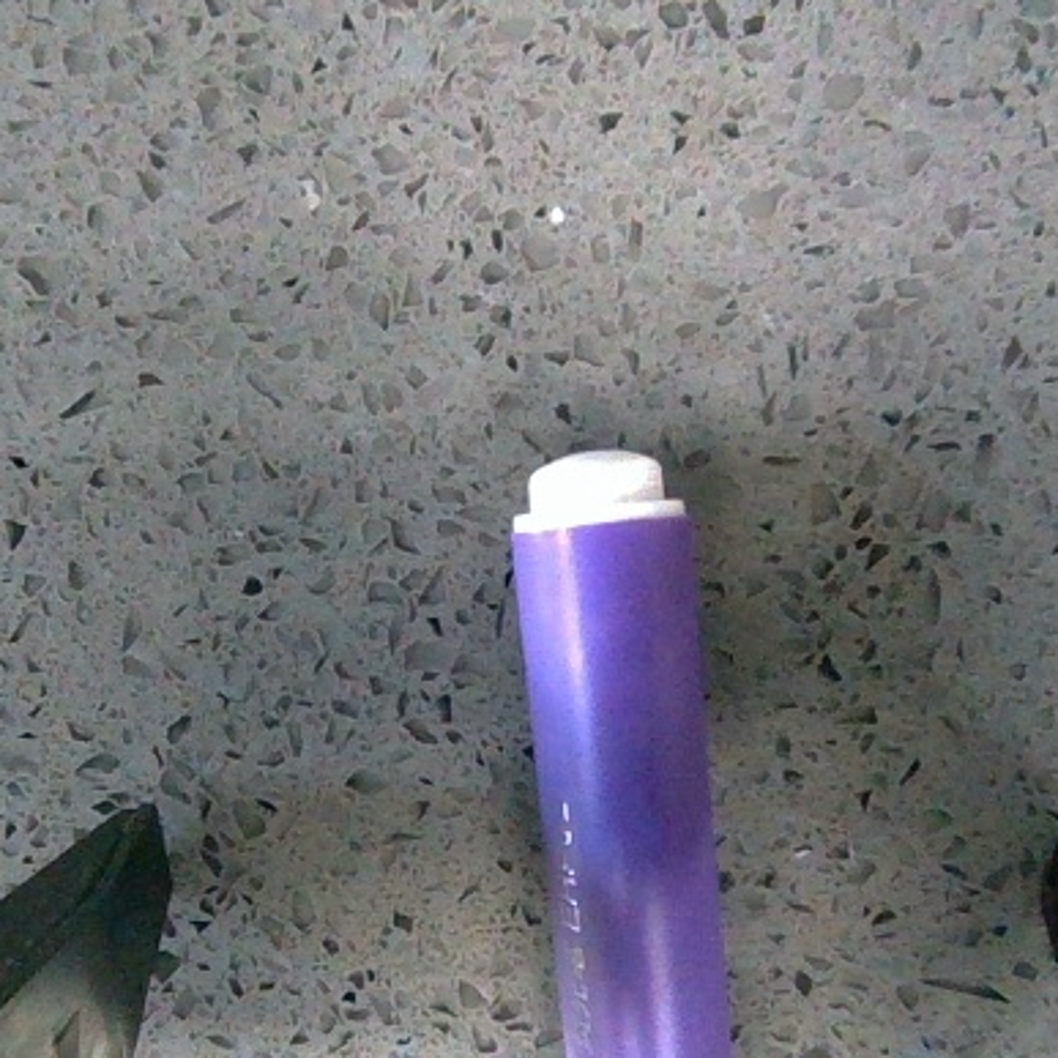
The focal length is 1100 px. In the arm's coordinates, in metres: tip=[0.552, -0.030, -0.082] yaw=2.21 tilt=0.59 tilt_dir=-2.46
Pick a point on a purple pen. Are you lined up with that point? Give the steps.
Purple pen: pixel (602, 542)
Spot straight below the gripper: (592, 855)
Offset right in the picture ≈ -0.001 m
Offset up in the picture ≈ 0.027 m
Picture right, in the arm's axes = (cos(yaw), sin(yaw)) = (cos(2.21), sin(2.21)) = (-0.597, 0.803)
Picture up, in the arm's axes = (-sin(yaw), cos(yaw)) = (-0.803, -0.597)
Move = offset right · picture right + offset up · picture up = -0.001 · (-0.597, 0.803) + 0.027 · (-0.803, -0.597) = (-0.021, -0.017) m
New position = tip + move = (0.552, -0.030) + (-0.021, -0.017) = (0.531, -0.047) m
Length of the move = √((-0.021)² + (-0.017)²) = 0.027 m
Lined up (within 0.02 m)? 0.027 ≥ 0.02, so no
